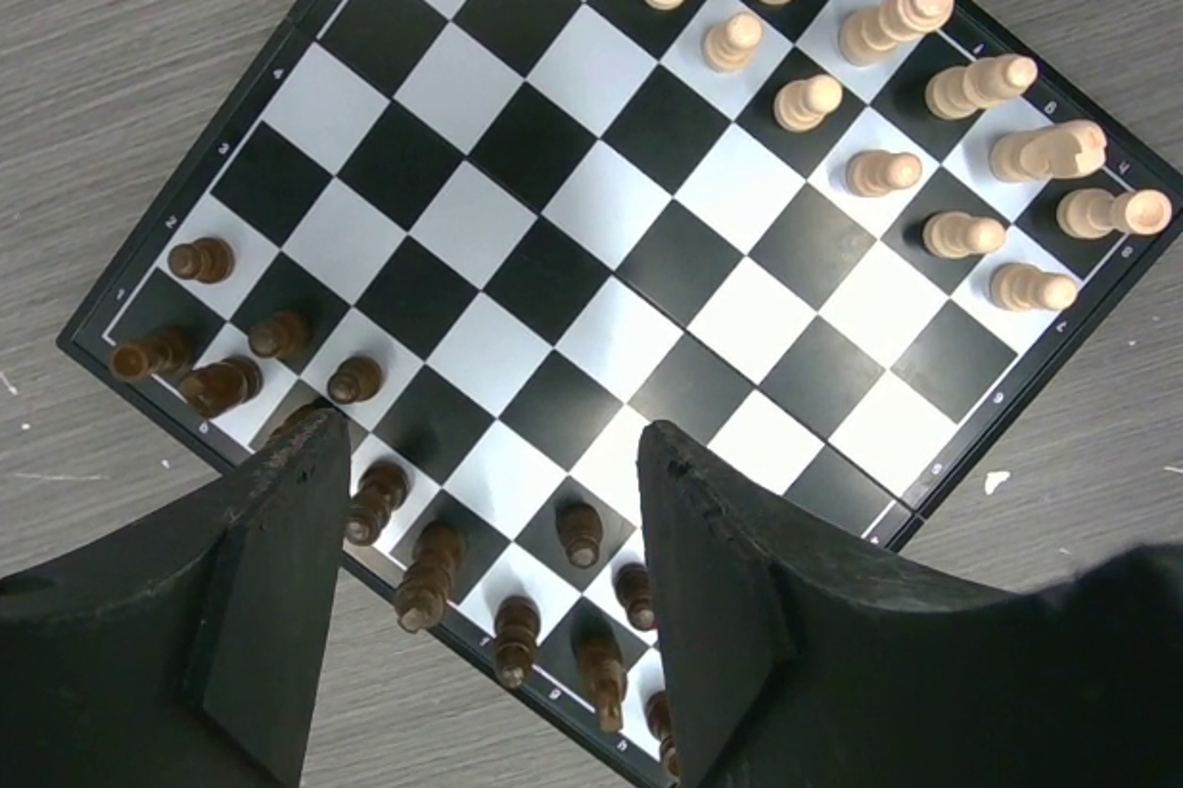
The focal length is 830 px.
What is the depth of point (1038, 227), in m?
0.274
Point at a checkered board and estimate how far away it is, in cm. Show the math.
Position in the image: (535, 211)
Edges: (301, 1), (933, 506)
Size in pixels = √((933 − 301)² + (506 − 1)²) = 809 px
Real size ≈ 27.7 cm
Depth = focal length × real size ÷ size in pixels = 830 × 27.7 ÷ 809 = 28.4 cm
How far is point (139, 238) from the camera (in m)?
0.288
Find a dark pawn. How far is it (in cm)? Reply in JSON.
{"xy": [202, 259], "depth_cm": 26.6}
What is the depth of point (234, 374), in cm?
27.1
